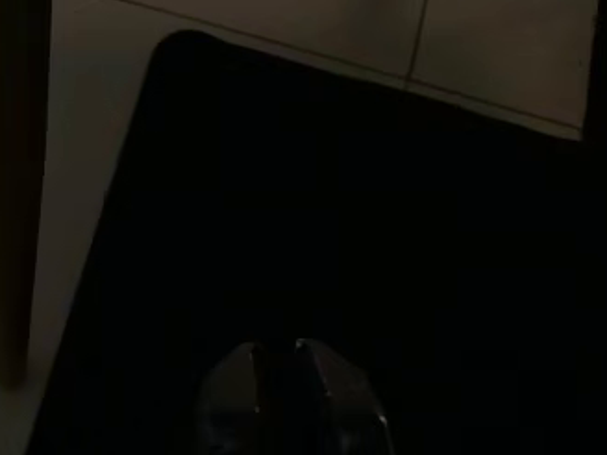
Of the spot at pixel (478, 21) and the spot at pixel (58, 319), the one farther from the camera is the spot at pixel (478, 21).
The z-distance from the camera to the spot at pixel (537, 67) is 89.0 cm.
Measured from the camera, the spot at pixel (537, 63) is 89.2 cm away.
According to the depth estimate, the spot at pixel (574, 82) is 89.4 cm from the camera.
